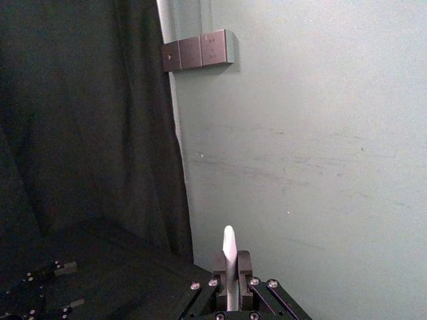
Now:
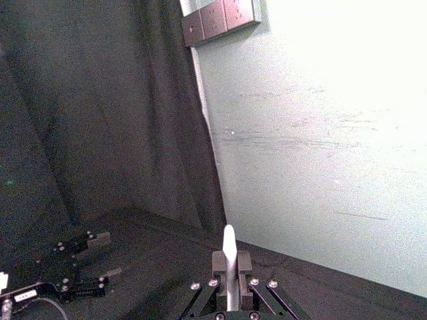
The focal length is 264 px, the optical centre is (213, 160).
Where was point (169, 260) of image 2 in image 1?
[130, 281]
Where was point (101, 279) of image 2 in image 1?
[64, 310]
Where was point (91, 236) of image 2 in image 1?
[58, 266]
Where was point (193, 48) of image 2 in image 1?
[170, 73]
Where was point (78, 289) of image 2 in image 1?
[44, 319]
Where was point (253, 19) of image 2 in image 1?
[226, 60]
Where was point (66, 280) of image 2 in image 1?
[33, 311]
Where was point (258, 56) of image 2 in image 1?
[229, 92]
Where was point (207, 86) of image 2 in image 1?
[181, 110]
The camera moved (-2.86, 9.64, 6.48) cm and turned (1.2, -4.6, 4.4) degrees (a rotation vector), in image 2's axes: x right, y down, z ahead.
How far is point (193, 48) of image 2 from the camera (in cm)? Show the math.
In image 1: (170, 73)
Lens distortion: small
With the camera's turn undone = (170, 73) rotated by (-1.2, 4.6, -4.4) degrees = (186, 83)
Disparity in y = 83 - 48 = 35 px
Pixels from centre = 83 - 160 = -77 px
Depth = (focal length × move down - pixels from centre × move ahead) / disparity = (264 × 9.64 - (-77) × 6.48) / 35 = (2544.96 - (-498.96)) / 35 = 3043.92 / 35 = 87.0 cm
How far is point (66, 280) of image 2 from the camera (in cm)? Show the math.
In image 1: (33, 311)
Lens distortion: small
With the camera's turn undone = (33, 311) rotated by (-1.2, 4.6, -4.4) degrees = (72, 323)
Disparity in y = 323 - 280 = 43 px
Pixels from centre = 323 - 160 = 163 px
Depth = (focal length × move down - pixels from centre × move ahead) / disparity = (264 × 9.64 - 163 × 6.48) / 43 = (2544.96 - 1056.24) / 43 = 1488.72 / 43 = 34.6 cm
